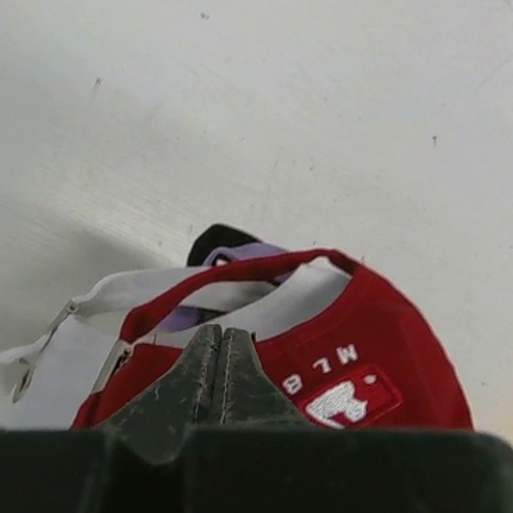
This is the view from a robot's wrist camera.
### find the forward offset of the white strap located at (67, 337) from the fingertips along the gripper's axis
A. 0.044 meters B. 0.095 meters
A.

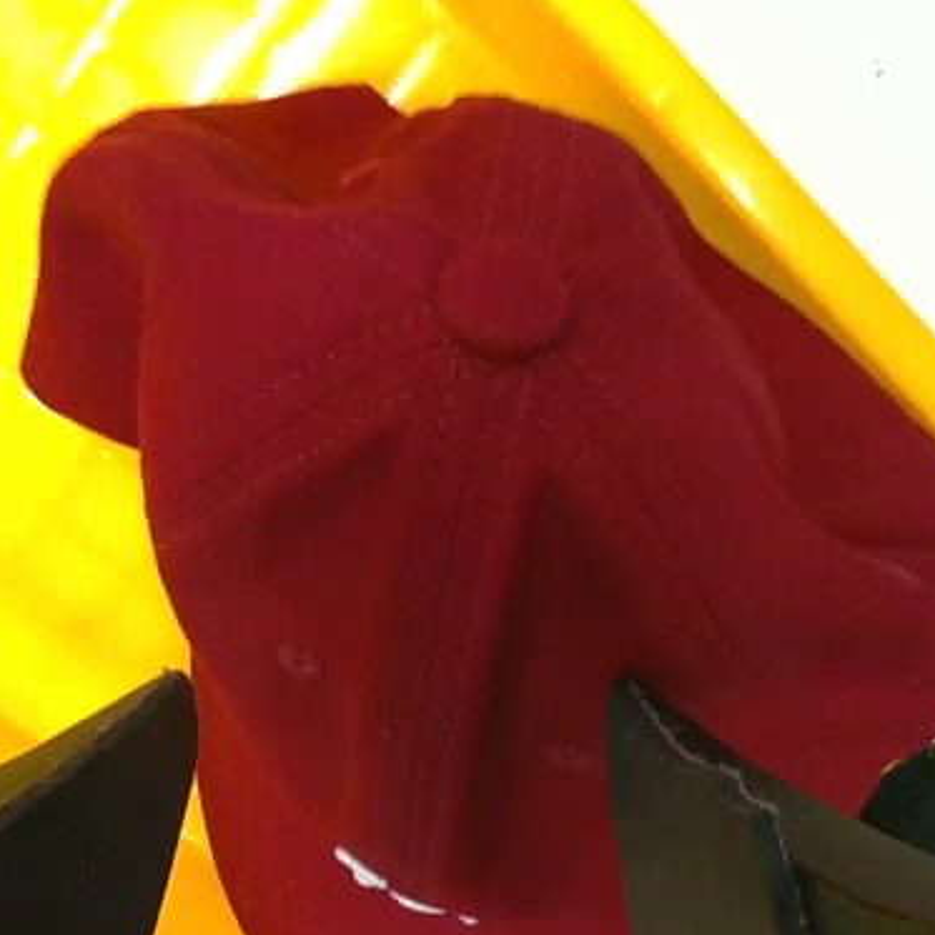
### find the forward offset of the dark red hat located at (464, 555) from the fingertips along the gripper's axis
0.011 meters.

